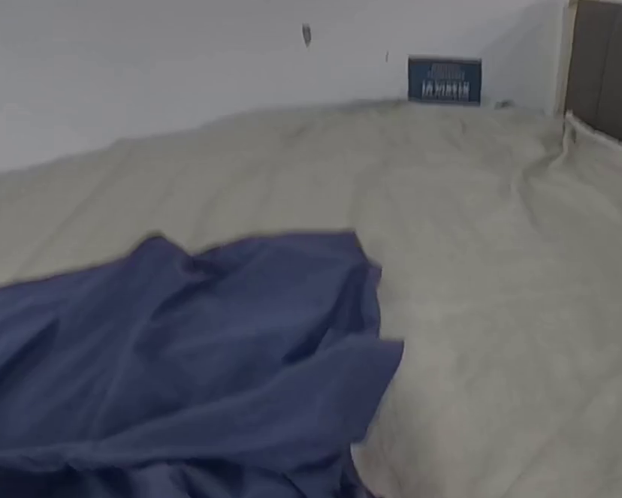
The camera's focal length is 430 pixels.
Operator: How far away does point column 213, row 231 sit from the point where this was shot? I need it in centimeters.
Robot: Its depth is about 47.1 centimeters.
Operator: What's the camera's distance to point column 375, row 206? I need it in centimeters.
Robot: The camera is 48.9 centimeters from point column 375, row 206.
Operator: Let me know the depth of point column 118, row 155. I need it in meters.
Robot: I'd say 0.802 meters.
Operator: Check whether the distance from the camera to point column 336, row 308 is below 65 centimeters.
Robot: yes
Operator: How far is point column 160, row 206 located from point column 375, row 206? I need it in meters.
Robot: Just about 0.278 meters.
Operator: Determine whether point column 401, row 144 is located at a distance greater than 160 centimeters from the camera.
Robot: no
